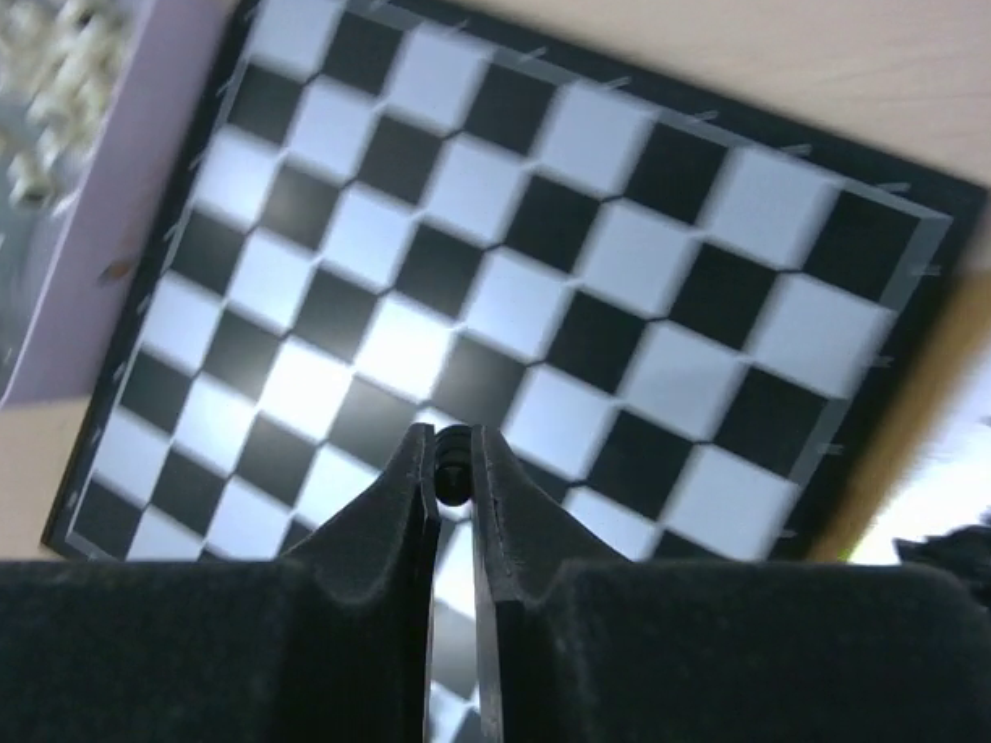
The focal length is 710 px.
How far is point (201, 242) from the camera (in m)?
0.288
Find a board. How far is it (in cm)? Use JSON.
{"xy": [497, 233], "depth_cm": 25.3}
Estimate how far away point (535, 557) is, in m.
0.078
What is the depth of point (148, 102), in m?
0.269
